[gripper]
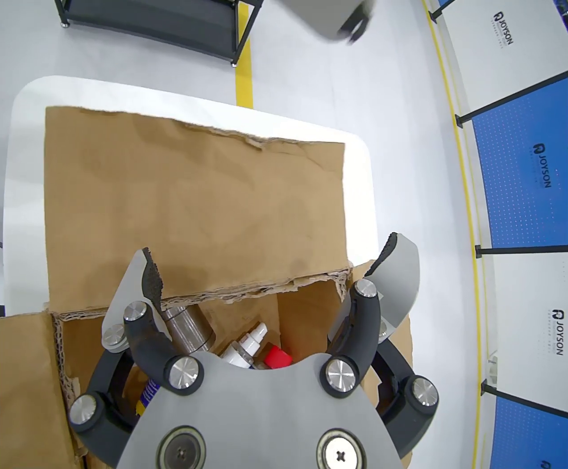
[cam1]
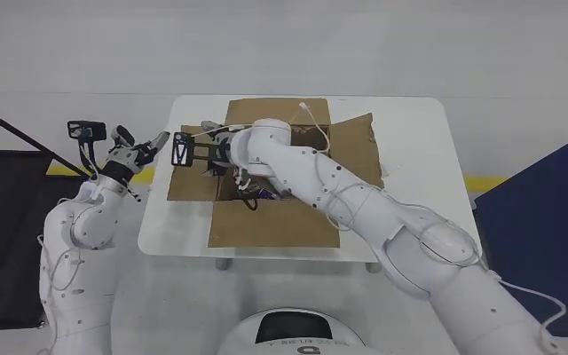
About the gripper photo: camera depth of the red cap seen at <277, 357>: 30.1 cm
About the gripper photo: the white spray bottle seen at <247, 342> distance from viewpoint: 29.3 cm
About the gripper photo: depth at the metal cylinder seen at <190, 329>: 24.2 cm
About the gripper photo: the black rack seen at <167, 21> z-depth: 89.5 cm
